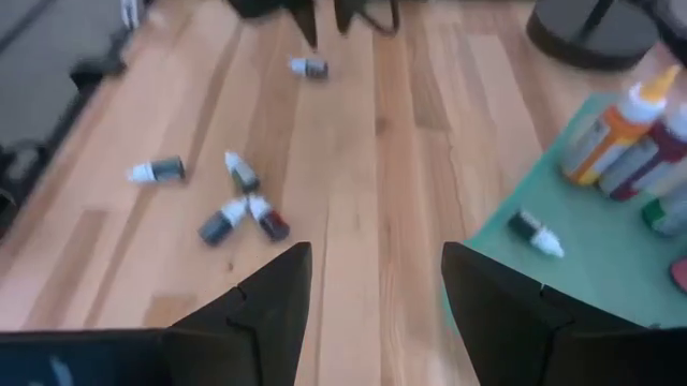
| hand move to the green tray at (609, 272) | Right 21.0 cm / down 10.6 cm / forward 15.2 cm |
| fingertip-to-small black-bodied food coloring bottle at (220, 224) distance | 21.1 cm |
